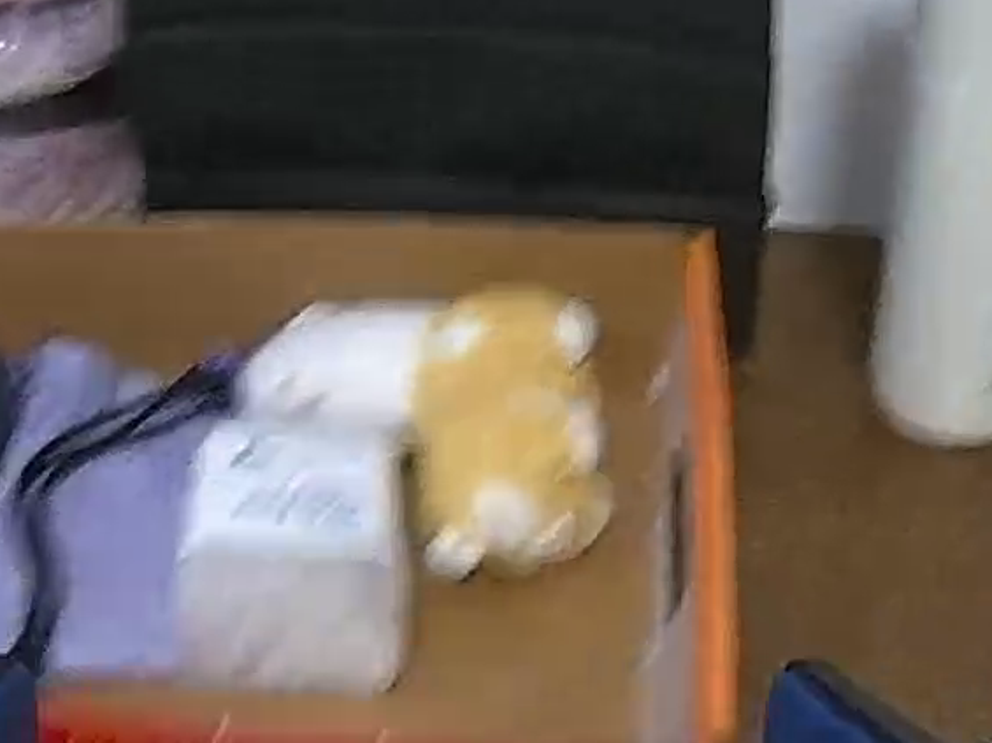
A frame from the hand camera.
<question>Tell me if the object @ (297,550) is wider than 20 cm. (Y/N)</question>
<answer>N</answer>
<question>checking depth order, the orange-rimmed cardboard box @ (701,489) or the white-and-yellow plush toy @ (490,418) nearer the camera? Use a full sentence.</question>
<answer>Checking the orange-rimmed cardboard box @ (701,489) against the white-and-yellow plush toy @ (490,418), the one with less depth is the orange-rimmed cardboard box.</answer>
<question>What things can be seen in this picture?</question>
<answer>An open box holding a yellow-and-white fuzzy item, a white pack, something purple and a dark cord, with a white cylinder, a black object and pinkish items around it.</answer>
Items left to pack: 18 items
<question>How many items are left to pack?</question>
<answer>18 items</answer>
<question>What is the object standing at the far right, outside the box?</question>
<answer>A white cylinder, possibly a bottle</answer>
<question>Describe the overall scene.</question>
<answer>An open box with an orange edge sits on a brown surface, with several soft-looking items and a dark cord gathered toward its left and middle. A black object stands behind it, and a white cylinder is off to the side. The picture is rather blurry, and dark blue gripper tips show at the bottom corners.</answer>
